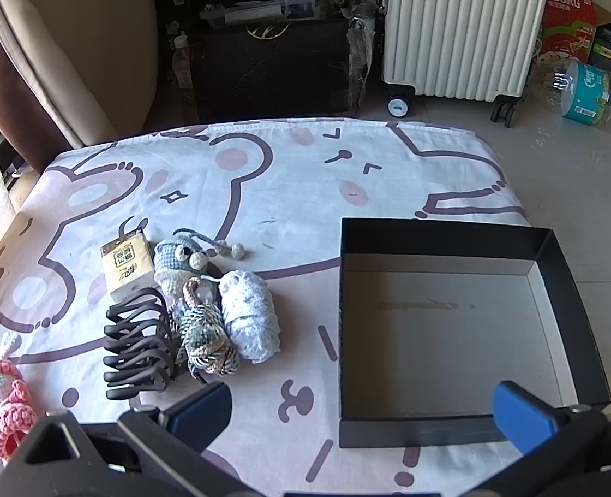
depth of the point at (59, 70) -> 485 mm
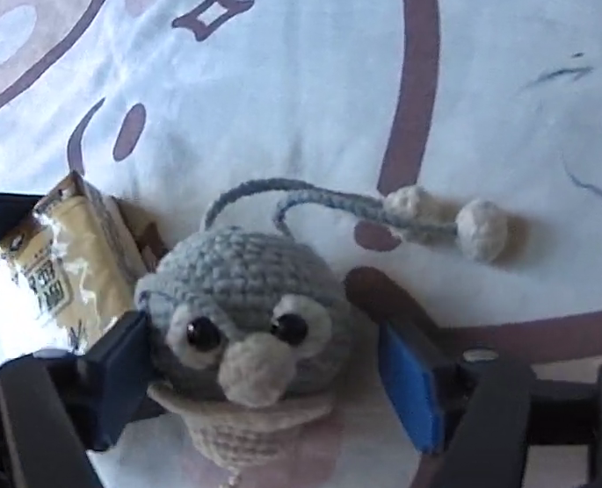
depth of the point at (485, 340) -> 160 mm
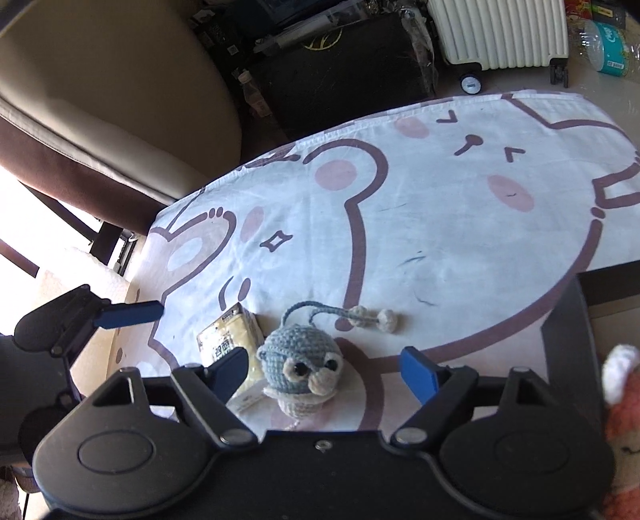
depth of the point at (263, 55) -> 544 mm
